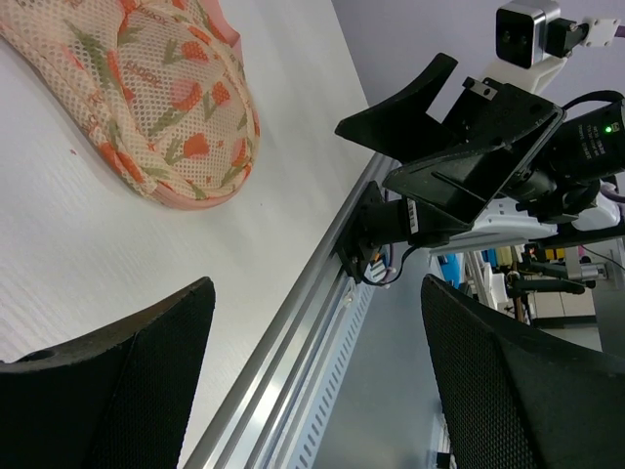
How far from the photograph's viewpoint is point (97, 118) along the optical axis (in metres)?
0.229

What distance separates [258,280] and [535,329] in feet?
0.949

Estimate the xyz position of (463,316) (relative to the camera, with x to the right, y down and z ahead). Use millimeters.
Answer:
(40, 22, 104)

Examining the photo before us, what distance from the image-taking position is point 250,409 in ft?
1.053

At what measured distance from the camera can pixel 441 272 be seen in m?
0.994

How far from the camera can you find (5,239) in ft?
0.629

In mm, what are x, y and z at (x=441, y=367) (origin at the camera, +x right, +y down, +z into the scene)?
(40, 42, 123)

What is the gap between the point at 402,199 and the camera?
1.775 feet

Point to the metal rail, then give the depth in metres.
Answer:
[293, 361], 0.384 metres

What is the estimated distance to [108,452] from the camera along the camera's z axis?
7.8 cm

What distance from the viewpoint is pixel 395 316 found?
0.651 m

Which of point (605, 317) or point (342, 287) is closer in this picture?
point (342, 287)

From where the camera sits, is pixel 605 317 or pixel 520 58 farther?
pixel 605 317

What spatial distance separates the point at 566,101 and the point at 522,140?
1.654ft

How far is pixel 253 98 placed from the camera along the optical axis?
0.397m

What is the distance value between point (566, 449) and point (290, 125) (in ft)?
1.421

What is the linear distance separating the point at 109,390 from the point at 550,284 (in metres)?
1.554

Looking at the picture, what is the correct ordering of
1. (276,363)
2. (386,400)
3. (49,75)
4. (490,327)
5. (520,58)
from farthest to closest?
(386,400) → (276,363) → (520,58) → (49,75) → (490,327)
